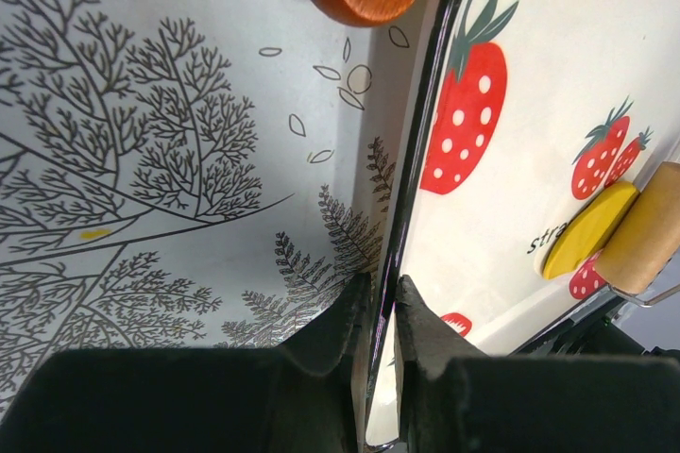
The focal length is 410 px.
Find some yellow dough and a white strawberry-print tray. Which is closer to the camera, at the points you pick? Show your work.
Yellow dough: at (587, 233), depth ≈ 27.1 cm
White strawberry-print tray: at (596, 89), depth ≈ 17.4 cm
Compare the depths: 17.4 < 27.1
Closer to the camera: white strawberry-print tray
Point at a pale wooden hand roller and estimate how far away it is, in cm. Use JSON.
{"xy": [676, 198], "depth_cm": 26.5}
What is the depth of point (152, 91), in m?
0.07
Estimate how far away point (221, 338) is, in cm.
12.2
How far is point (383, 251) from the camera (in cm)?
14.3
